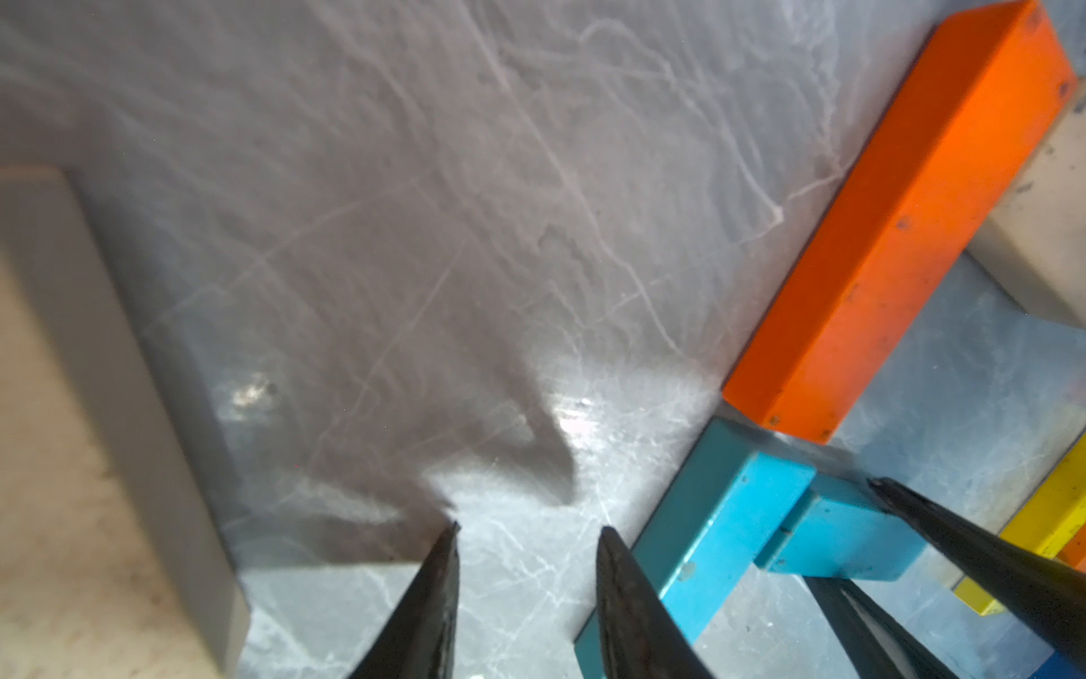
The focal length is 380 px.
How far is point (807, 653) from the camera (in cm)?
19.7
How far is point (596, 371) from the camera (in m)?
0.088
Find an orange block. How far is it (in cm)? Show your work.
Position in the image: (865, 262)
Opposite edges: (848, 179), (959, 253)
Size in pixels = sqrt((959 - 848)^2 + (253 - 179)^2) = 133 px
Real size ≈ 3.1 cm
Distance from the camera = focal length * real size / size in pixels = 380 * 3.1 / 133 = 8.9 cm
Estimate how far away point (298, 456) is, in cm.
7.5
